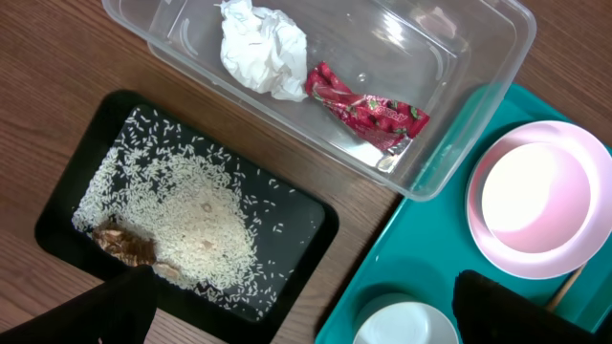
Operator: How should I move — left/right, up/down — so the gripper aims at the white napkin at column 264, row 38 in cm? Reply in plain English.
Robot: Jog 4.2 cm to the left and 5.7 cm up.
Operator: Which direction, left or right, aligns the end effector with the bowl at column 398, row 320? Reply in plain English.
Robot: Going by the photo, right.
Operator: The red wrapper at column 383, row 119 on the left side of the tool? (Y/N)
Robot: N.
Operator: Please estimate how far the black tray at column 294, row 248 lies ahead of the gripper tips along its pointing axis. (Unit: cm) Reply in plain English.
Robot: The black tray at column 294, row 248: 21.7 cm.
Operator: Checking alignment with the black tray at column 294, row 248: does the arm go left or right? Reply in plain English.
Robot: That's left.
Operator: gripper pushed 40 cm where it points... still short of the red wrapper at column 383, row 119? (Y/N)
Robot: N.
